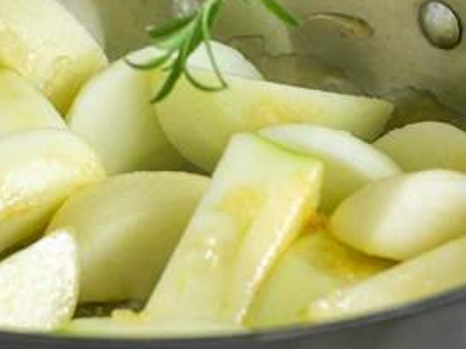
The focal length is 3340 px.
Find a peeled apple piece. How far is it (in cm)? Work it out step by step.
Location: (256, 112)
Edges: (160, 117), (392, 107)
Span in the image = sqrt((392 - 160)^2 + (117 - 107)^2) = 232 px
Actual span ≈ 6.3 cm
Depth = focal length * actual span / span in the image = 3340 * 6.3 / 232 = 90.7 cm
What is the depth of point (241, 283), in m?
0.820
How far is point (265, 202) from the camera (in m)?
0.832
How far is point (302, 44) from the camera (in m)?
0.969
